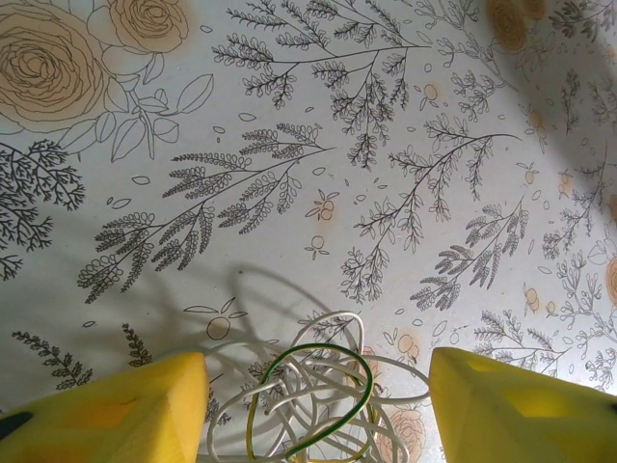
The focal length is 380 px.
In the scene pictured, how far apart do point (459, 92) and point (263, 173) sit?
132mm

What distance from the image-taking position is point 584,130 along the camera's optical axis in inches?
10.74

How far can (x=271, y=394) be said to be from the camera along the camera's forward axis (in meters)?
0.14

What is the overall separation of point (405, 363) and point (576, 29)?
29.0 cm

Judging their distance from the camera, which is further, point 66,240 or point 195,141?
point 195,141

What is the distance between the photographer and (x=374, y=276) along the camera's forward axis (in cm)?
16.9

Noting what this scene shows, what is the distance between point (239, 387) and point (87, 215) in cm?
7.8

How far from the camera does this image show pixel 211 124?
5.58 inches

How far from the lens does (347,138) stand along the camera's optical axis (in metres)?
0.17

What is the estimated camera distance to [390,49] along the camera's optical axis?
7.47 inches

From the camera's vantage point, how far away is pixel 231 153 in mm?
144

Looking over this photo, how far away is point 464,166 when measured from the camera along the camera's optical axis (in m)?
0.21

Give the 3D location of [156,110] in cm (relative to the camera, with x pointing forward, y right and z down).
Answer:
(13.3, -5.5, -4.3)

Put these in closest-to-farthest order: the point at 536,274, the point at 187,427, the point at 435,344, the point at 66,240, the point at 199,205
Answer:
the point at 187,427 < the point at 66,240 < the point at 199,205 < the point at 435,344 < the point at 536,274

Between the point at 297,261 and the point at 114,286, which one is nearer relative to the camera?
the point at 114,286

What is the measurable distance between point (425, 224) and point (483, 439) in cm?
13.0

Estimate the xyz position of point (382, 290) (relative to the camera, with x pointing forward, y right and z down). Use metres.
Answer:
(0.170, 0.032, 0.027)

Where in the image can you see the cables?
[329,381]
